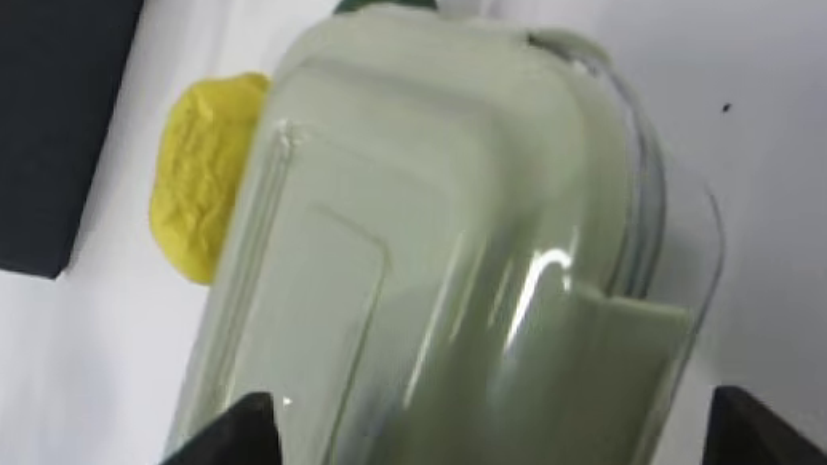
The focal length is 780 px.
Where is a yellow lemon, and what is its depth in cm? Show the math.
Location: (211, 123)
Endpoints: (172, 263), (224, 79)
Apparent span = sqrt((224 - 172)**2 + (263 - 79)**2) = 191 px
Real span ~ 5.9 cm
Distance from the camera = focal length * real span / apparent span = 780 * 5.9 / 191 = 24.1 cm
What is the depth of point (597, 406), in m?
0.110
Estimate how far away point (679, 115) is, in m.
0.157
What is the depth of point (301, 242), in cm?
14.2
